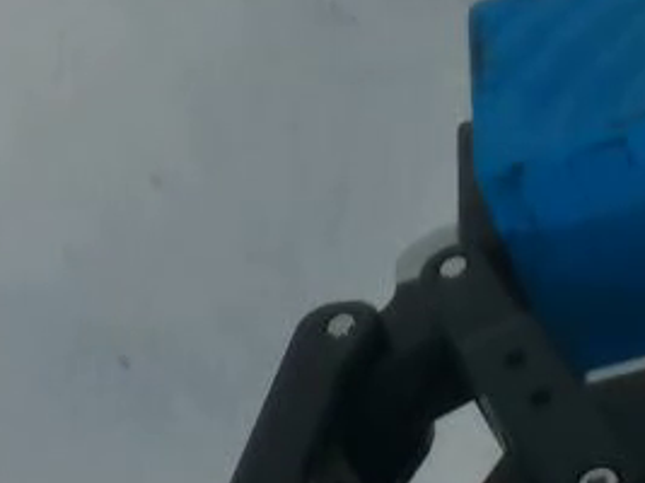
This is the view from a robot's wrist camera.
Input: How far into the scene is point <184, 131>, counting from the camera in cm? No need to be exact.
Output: 41 cm
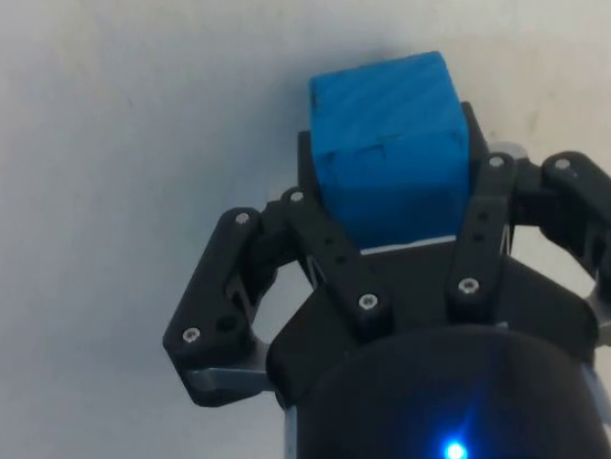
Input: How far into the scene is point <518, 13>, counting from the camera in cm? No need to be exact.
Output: 27 cm
